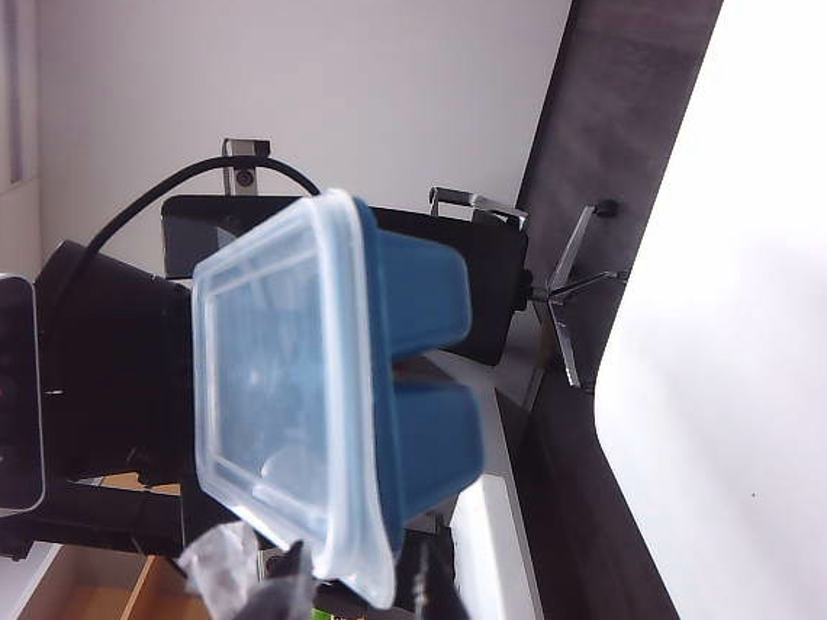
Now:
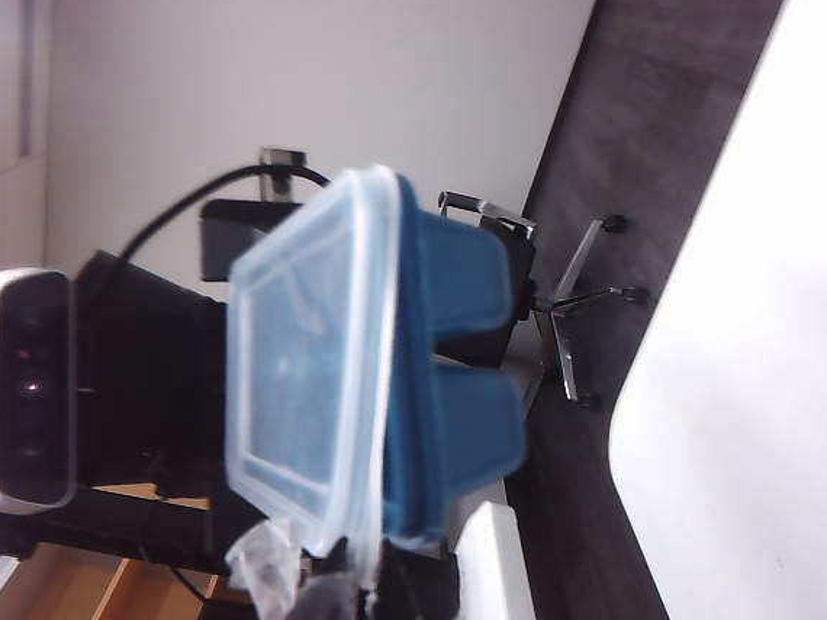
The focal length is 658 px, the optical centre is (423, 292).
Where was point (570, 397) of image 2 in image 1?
[573, 383]
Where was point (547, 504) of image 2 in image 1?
[557, 492]
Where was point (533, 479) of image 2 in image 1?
[543, 467]
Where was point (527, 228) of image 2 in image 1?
[519, 219]
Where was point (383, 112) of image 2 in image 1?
[371, 113]
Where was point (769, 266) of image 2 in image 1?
[731, 217]
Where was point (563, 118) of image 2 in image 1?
[551, 108]
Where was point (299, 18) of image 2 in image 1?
[281, 24]
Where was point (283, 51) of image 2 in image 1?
[267, 58]
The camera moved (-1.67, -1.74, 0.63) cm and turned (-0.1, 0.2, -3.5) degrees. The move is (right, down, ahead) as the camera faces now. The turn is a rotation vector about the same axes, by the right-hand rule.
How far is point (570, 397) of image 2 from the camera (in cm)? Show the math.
Match in image 1: (573, 383)
Lens distortion: small
Without the rotation = (573, 383) rotated by (0.1, -0.2, 3.5) degrees = (565, 391)
Shift in y = 391 - 397 = -6 px, too small to triangulate
Estimated depth ≈ 240.1 cm
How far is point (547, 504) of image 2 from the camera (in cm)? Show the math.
Match in image 1: (557, 492)
Lens distortion: small
Without the rotation = (557, 492) rotated by (0.1, -0.2, 3.5) degrees = (542, 498)
Shift in y = 498 - 504 = -6 px, too small to triangulate
Estimated depth ≈ 251.6 cm
